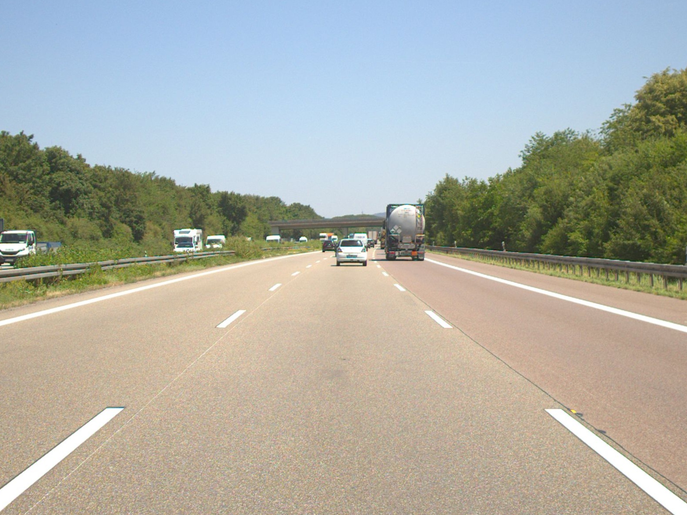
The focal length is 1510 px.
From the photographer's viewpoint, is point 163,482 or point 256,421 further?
point 256,421

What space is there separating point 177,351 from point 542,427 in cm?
818

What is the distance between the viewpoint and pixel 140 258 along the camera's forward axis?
58076 mm

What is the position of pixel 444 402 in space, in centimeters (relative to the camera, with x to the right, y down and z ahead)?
(93, 132, 1384)

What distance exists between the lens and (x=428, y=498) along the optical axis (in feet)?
28.9

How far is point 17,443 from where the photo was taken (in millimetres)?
10976

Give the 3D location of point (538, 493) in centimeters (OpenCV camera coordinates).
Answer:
(114, 138, 890)

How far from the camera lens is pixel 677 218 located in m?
68.9

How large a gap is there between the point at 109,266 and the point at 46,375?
3378 centimetres

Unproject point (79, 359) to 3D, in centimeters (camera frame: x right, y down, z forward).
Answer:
(-319, 123, 1827)

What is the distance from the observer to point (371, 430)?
11.8 meters

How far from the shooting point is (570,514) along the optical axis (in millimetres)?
8243

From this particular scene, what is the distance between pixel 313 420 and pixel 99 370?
510 cm

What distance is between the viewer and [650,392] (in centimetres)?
1471

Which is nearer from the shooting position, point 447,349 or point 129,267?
point 447,349

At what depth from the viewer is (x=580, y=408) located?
523 inches

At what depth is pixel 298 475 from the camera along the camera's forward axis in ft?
31.6

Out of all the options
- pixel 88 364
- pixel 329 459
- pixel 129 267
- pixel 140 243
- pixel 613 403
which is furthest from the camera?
pixel 140 243

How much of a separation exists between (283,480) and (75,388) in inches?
234

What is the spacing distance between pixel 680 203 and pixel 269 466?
60.6 meters

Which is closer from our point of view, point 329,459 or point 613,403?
point 329,459

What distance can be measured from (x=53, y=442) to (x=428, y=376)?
6.19 m

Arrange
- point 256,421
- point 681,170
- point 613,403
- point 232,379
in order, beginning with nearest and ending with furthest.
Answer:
point 256,421
point 613,403
point 232,379
point 681,170
